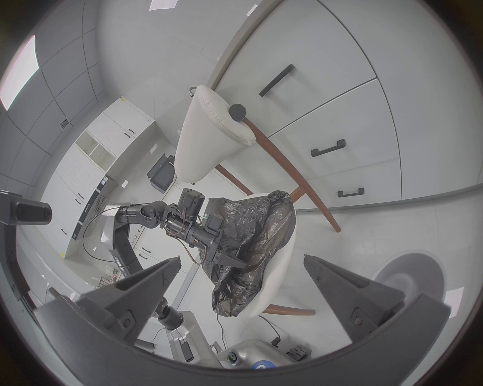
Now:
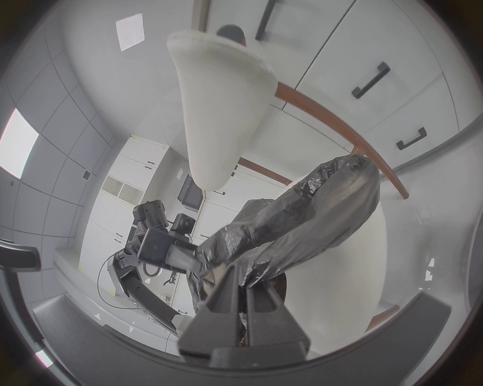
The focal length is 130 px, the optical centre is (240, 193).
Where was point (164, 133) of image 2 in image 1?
[154, 106]
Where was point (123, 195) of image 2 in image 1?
[95, 155]
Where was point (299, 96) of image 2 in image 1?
[269, 144]
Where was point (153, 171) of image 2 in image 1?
[131, 140]
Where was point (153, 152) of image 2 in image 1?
[137, 121]
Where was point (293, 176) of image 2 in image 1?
[254, 189]
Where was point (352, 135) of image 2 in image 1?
[298, 178]
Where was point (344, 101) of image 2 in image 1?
[304, 154]
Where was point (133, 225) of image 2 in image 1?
[96, 189]
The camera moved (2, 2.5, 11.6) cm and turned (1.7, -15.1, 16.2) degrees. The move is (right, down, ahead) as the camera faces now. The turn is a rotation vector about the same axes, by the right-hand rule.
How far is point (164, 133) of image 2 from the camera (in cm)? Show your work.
Same point in image 1: (154, 106)
Lens distortion: too large to triangulate
Depth: about 136.1 cm
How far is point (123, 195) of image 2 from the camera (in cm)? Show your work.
Same point in image 1: (95, 155)
Lens distortion: too large to triangulate
Depth: about 136.4 cm
